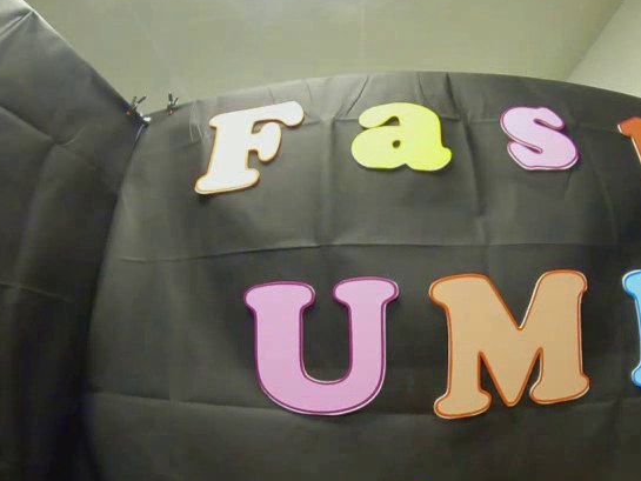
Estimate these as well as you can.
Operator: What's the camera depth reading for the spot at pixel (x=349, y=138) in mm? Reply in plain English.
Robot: The distance from the camera to the spot at pixel (x=349, y=138) is 899 mm.
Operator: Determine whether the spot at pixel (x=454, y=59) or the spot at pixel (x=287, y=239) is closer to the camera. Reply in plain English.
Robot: The spot at pixel (x=454, y=59) and the spot at pixel (x=287, y=239) differ in depth, and the closer of them is the spot at pixel (x=287, y=239).
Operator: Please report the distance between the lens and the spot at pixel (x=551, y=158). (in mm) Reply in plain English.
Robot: The camera sees the spot at pixel (x=551, y=158) at a depth of 757 mm.
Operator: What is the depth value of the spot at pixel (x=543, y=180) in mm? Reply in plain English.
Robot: From the lens, the spot at pixel (x=543, y=180) is about 733 mm away.
